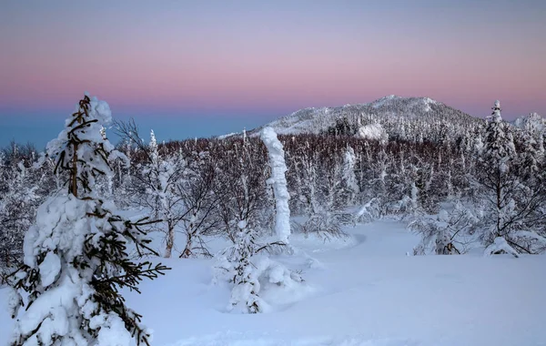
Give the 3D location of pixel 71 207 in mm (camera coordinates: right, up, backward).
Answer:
(-2096, -355, -3404)

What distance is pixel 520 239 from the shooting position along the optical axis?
12695mm

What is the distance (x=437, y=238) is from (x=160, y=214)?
12489 mm

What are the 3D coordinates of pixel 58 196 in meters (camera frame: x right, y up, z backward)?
(-2.32, -0.25, -3.54)

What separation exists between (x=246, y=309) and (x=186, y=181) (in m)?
12.8

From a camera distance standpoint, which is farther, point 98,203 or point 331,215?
point 331,215

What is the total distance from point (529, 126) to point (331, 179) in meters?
31.3

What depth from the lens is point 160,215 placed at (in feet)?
52.6

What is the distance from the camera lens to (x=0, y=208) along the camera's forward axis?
770 inches

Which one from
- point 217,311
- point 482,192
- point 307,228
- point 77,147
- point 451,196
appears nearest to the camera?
point 77,147

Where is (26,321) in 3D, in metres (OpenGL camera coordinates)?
(-2.39, -1.44, -3.18)

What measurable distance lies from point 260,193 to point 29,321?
2191cm

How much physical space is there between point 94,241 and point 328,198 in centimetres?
2859

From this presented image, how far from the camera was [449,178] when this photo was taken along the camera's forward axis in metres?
48.7

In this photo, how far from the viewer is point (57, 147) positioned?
3438 mm

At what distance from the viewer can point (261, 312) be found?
729 cm

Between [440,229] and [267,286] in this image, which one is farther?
[440,229]

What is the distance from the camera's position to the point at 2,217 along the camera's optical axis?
19.4 m

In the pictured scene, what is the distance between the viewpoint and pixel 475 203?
23641mm

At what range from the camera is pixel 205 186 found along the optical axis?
49.0ft

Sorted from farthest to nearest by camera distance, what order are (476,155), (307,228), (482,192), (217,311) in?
1. (476,155)
2. (307,228)
3. (482,192)
4. (217,311)

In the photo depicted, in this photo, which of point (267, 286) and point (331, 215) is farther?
point (331, 215)

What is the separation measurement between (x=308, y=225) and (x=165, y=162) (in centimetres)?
1619
